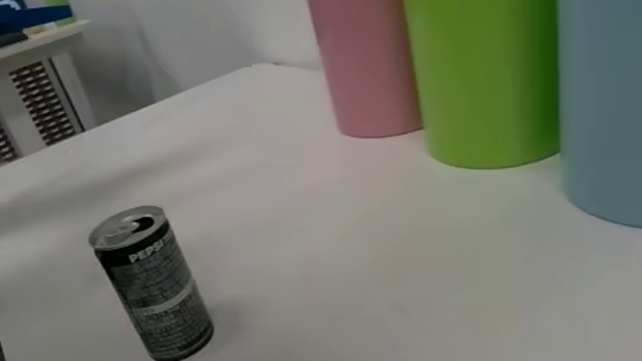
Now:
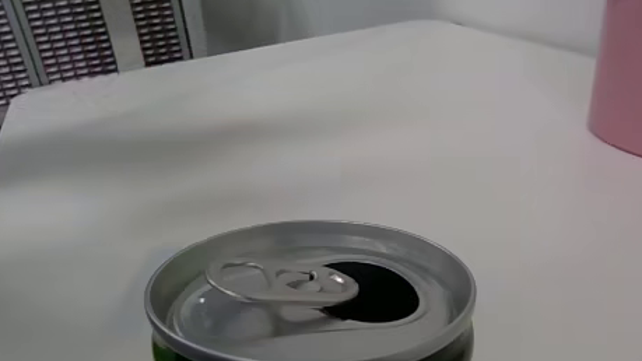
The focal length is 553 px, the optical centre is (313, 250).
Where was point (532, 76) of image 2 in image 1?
[315, 96]
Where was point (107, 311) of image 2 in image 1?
[84, 277]
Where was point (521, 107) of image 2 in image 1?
[304, 119]
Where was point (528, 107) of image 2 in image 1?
[308, 118]
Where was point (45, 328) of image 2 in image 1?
[55, 292]
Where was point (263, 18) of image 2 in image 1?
[136, 76]
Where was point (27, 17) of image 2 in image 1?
out of view
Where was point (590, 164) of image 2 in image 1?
[332, 146]
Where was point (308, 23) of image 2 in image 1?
[173, 75]
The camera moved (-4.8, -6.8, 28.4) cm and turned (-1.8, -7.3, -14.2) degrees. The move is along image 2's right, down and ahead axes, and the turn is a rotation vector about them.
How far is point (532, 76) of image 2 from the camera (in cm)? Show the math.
Same point in image 1: (315, 96)
Lens distortion: small
Without the rotation = (315, 96) rotated by (1.8, 7.3, 14.2) degrees = (426, 89)
Parallax in x = 426 - 532 = -106 px
Pixels from centre = 426 - 313 = 113 px
Depth = (focal length · move right - pixels from centre · move ahead) / parallax = (553 · (-4.8) - 113 · 28.4) / (-106) = (-2654.4 - 3209.2) / (-106) = -5863.6 / (-106) = 55.3 cm
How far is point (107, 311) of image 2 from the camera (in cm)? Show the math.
Same point in image 1: (84, 277)
Lens distortion: small
Without the rotation = (84, 277) rotated by (1.8, 7.3, 14.2) degrees = (165, 213)
Parallax in y = 213 - 311 = -98 px
Pixels from centre = 213 - 250 = -37 px
Depth = (focal length · move down - pixels from centre · move ahead) / parallax = (553 · (-6.8) - (-37) · 28.4) / (-98) = (-3760.4 - (-1050.8)) / (-98) = -2709.6 / (-98) = 27.6 cm
